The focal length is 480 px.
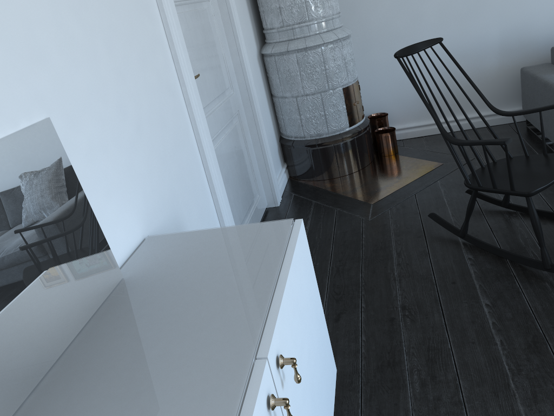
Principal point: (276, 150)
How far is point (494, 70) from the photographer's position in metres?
3.88

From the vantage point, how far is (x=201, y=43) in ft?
8.61

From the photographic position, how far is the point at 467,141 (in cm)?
224

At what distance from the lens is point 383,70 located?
4032mm

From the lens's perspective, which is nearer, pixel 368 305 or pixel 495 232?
pixel 368 305

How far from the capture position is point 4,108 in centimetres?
112

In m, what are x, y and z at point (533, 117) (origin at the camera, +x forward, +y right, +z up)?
(3.56, 1.92, 0.25)

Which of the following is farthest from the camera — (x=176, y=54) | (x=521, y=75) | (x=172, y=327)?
(x=172, y=327)

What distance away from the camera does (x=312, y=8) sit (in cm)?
339

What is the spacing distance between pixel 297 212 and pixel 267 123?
0.73 metres

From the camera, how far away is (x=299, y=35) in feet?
11.2

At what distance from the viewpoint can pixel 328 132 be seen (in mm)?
3603

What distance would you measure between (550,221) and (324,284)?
1.24 meters

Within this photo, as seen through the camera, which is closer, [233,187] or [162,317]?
[233,187]

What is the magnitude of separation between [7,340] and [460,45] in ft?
12.3

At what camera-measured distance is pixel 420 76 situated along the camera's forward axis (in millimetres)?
3999

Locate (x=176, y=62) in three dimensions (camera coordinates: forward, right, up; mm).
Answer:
(2097, -442, 389)

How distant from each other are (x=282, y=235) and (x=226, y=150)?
8109 mm

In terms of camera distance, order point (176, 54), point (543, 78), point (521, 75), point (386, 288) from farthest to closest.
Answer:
point (521, 75), point (543, 78), point (386, 288), point (176, 54)

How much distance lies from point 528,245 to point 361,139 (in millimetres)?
1576

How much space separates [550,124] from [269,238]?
7980 mm

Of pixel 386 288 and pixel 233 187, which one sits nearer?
pixel 386 288

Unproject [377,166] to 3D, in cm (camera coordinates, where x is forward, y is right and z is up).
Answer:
(373, 78, -12)
